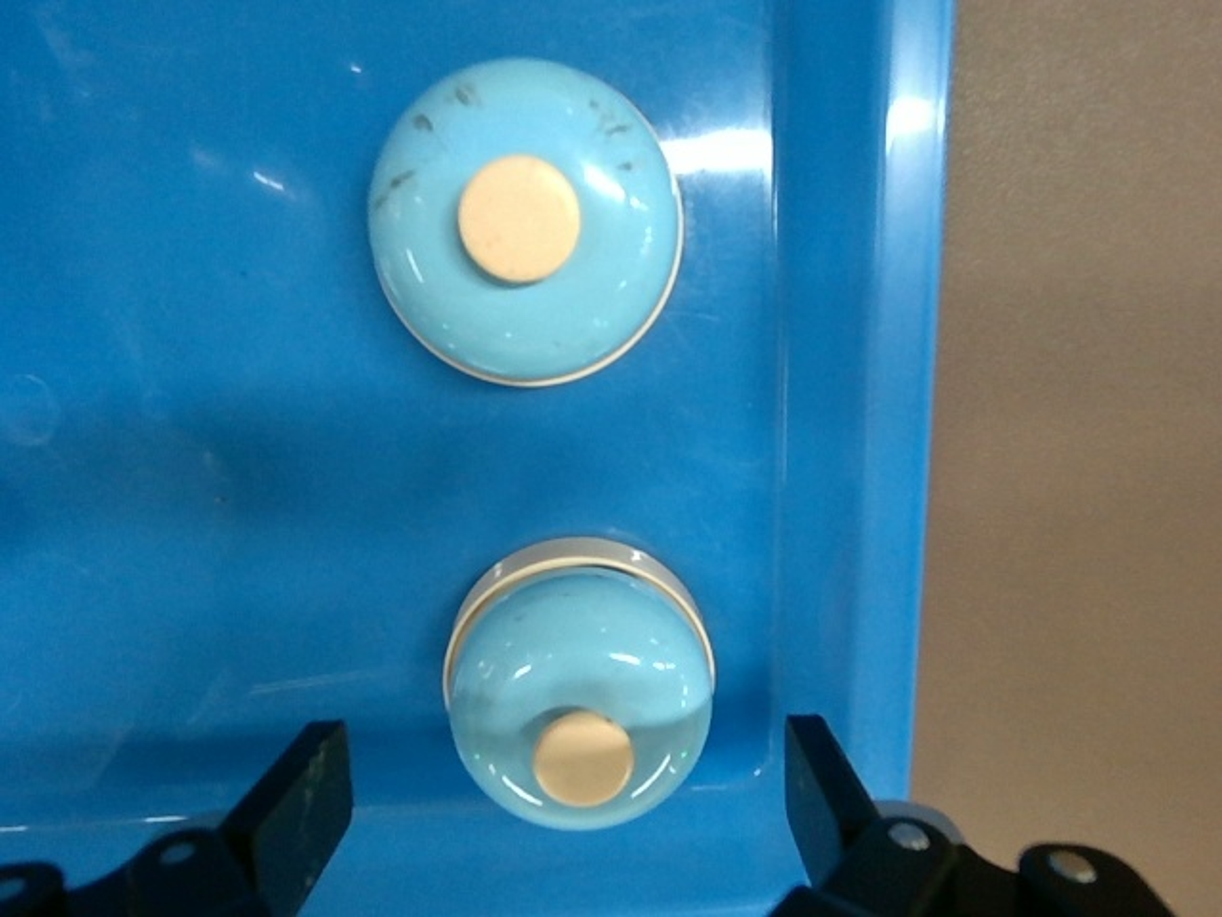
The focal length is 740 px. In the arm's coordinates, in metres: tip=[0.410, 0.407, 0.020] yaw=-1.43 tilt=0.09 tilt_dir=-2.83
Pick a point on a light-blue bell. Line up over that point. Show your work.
Light-blue bell: at (577, 690)
Where the gripper would land: (566, 730)
Error right in the image ≈ 0.003 m
Error up in the image ≈ 0.016 m
Image right, in the arm's axes = (cos(yaw), sin(yaw)) = (cos(-1.43), sin(-1.43)) = (0.140, -0.990)
Image up, in the arm's axes = (-sin(yaw), cos(yaw)) = (0.990, 0.140)
Move = error right × image right + error up × image up = 0.003 × (0.140, -0.990) + 0.016 × (0.990, 0.140) = (0.016, -0.001) m
Target = tip + move = (0.410, 0.407) + (0.016, -0.001) = (0.426, 0.406) m
Length of the move = √(0.016² + (-0.001)²) = 0.016 m
Already lined up (within 0.02 m)? 0.016 < 0.02, so yes
